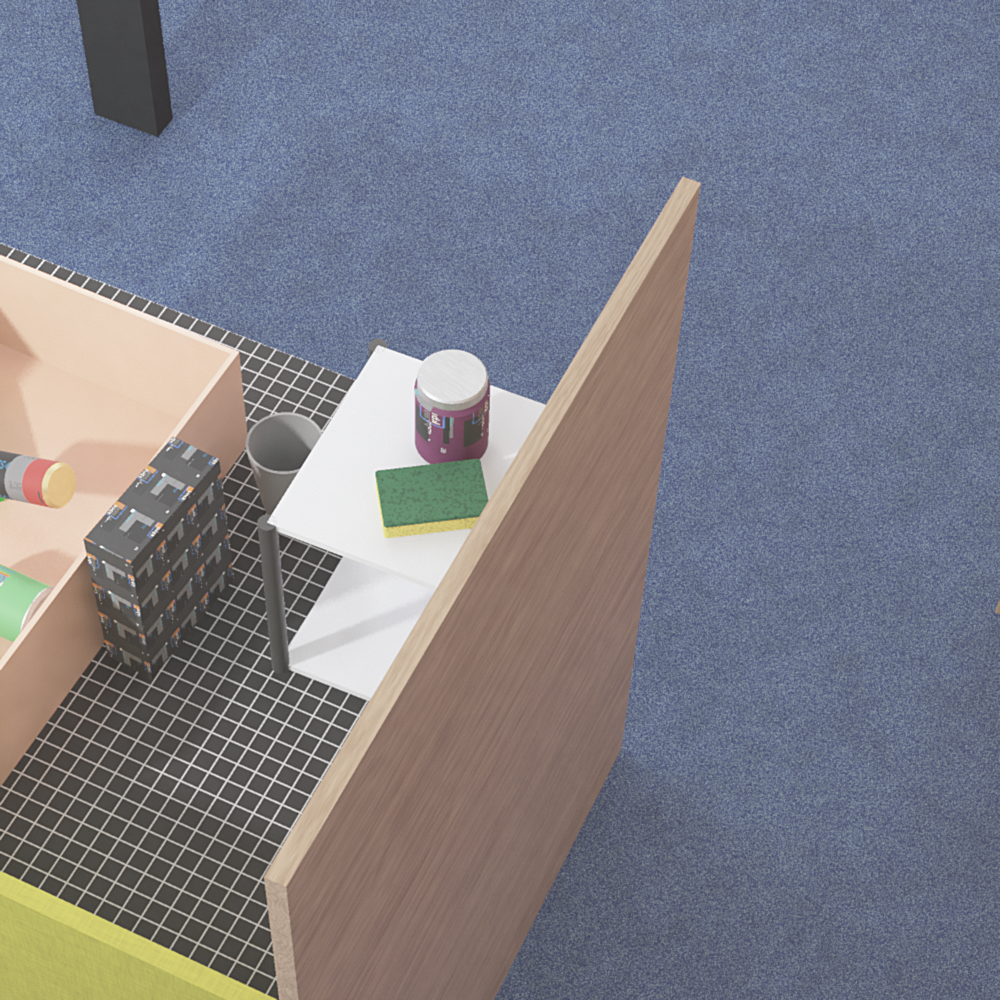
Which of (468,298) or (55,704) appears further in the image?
(468,298)

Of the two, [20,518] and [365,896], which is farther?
[20,518]

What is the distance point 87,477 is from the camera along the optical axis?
263.4cm

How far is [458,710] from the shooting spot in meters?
2.096

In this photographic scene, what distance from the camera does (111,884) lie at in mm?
2318

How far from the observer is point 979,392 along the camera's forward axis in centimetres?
355.9

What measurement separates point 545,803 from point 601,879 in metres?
0.336

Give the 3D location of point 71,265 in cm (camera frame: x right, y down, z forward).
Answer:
(-71.2, -39.0, 367.0)

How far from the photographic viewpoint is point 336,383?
8.977 feet

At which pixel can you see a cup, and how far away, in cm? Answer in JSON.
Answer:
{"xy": [279, 453], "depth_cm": 260.4}

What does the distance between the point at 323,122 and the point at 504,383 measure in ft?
2.201

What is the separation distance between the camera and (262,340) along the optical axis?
3583mm

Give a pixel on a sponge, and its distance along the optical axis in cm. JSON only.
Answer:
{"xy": [430, 497], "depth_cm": 226.0}

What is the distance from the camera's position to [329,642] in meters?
2.496

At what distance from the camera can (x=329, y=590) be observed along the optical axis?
253.9 cm

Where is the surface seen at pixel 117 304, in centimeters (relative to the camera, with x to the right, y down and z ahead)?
(-44.6, -22.8, 257.8)

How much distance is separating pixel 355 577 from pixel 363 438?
26.5cm

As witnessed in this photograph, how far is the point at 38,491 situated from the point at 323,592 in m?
0.341
